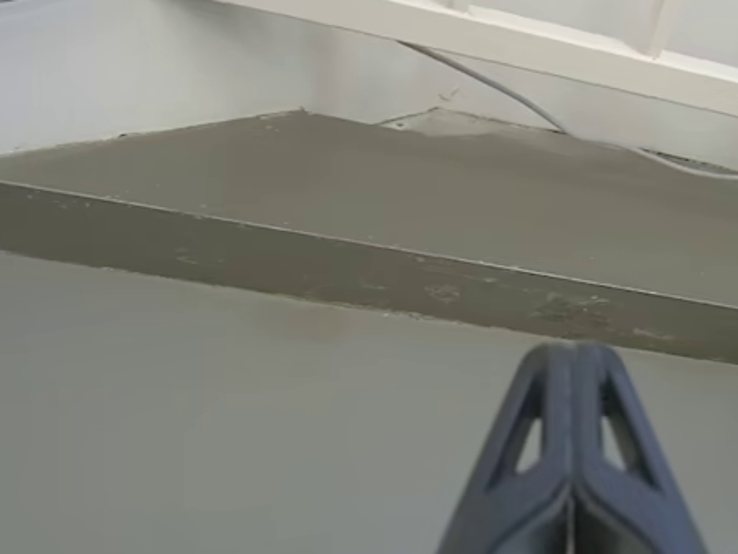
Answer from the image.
deeper of pixel x=315, y=498 and pixel x=665, y=199 ... pixel x=665, y=199
farther target (pixel x=607, y=138, pixel x=136, y=385) ... pixel x=607, y=138
pixel x=451, y=38 vs pixel x=136, y=506 closest ... pixel x=136, y=506
pixel x=640, y=130 distance from lens (cm) ... 104.4
